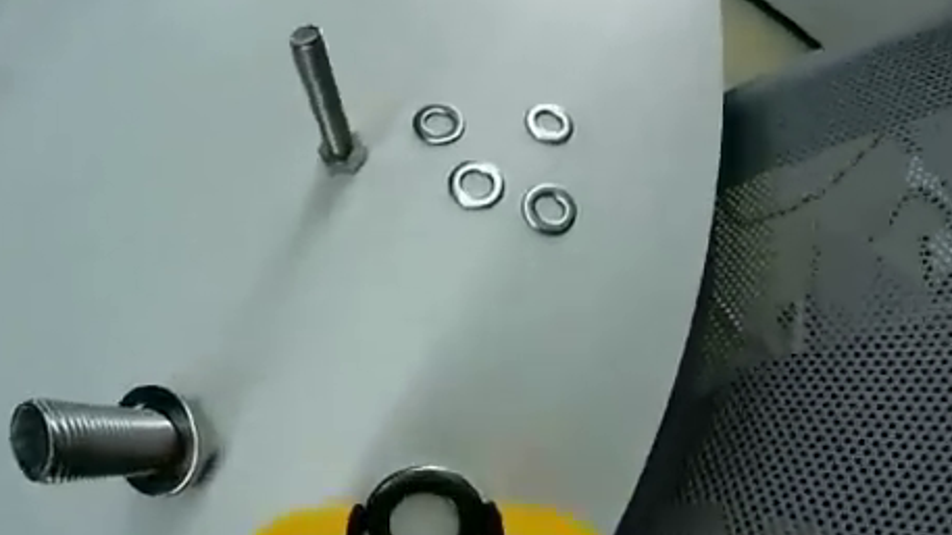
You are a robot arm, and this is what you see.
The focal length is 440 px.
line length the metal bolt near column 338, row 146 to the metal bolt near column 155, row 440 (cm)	11.0
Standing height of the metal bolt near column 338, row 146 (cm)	6.1
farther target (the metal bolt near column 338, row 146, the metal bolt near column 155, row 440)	metal bolt near column 338, row 146
